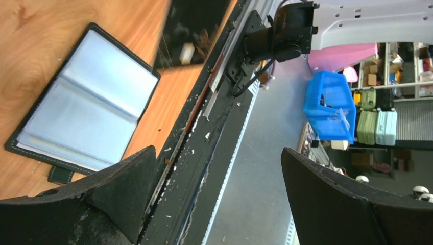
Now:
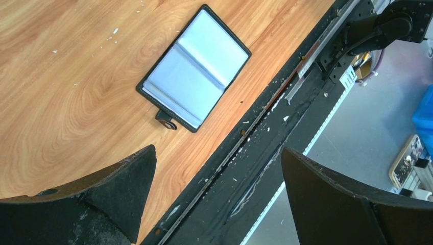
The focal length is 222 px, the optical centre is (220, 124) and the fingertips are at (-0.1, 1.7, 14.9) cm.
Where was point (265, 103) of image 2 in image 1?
[183, 124]
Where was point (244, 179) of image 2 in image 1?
[178, 212]
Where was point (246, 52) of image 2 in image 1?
[154, 75]
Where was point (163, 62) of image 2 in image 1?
[44, 103]
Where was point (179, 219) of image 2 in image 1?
out of view
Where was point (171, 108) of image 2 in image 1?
[70, 160]
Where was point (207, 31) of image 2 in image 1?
[100, 56]
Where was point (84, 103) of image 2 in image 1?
out of view
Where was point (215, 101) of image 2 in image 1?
[129, 137]
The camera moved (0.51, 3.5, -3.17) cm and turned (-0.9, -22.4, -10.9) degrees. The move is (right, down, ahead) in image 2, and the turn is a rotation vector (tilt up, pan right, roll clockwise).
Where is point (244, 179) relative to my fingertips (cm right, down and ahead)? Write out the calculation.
Same point in image 1: (178, 212)
Lens distortion: small
Corrected for the turn = (178, 212) rotated by (0.9, 22.4, 10.9) degrees = (250, 206)
Parallax in y = 206 - 179 = 27 px
Pixels from centre = 206 - 124 = 82 px
Depth = (focal length * move down - pixels from centre * move ahead) / parallax = (222 * 3.5 - 82 * (-3.17)) / 27 = (777 - (-259.94)) / 27 = 1036.94 / 27 = 38.4 cm
Right of the camera = (x - centre x) * depth / focal length = (244 - 220) * 38.4 / 222 = 4.2 cm
Down from the camera = (y - centre y) * depth / focal length = (179 - 124) * 38.4 / 222 = 9.5 cm
Offset = (right, down, depth) - fingertips = (4.2, 9.5, 38.4) - (-0.1, 1.7, 14.9) = (4.3, 7.8, 23.5) cm
If I closed now, would that point be between the fingertips? no
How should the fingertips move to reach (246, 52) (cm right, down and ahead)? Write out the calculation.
Same point in image 1: (154, 75)
Lens distortion: small
Corrected for the turn = (154, 75) rotated by (0.9, 22.4, 10.9) degrees = (253, 70)
Parallax in y = 70 - 52 = 18 px
Pixels from centre = 70 - 124 = -54 px
Depth = (focal length * move down - pixels from centre * move ahead) / parallax = (222 * 3.5 - (-54) * (-3.17)) / 18 = (777 - 171.18) / 18 = 605.82 / 18 = 33.7 cm
Right of the camera = (x - centre x) * depth / focal length = (246 - 220) * 33.7 / 222 = 3.9 cm
Down from the camera = (y - centre y) * depth / focal length = (52 - 124) * 33.7 / 222 = -10.9 cm
Offset = (right, down, depth) - fingertips = (3.9, -10.9, 33.7) - (-0.1, 1.7, 14.9) = (4.0, -12.6, 18.8) cm
If I closed now, would that point be between the fingertips? no
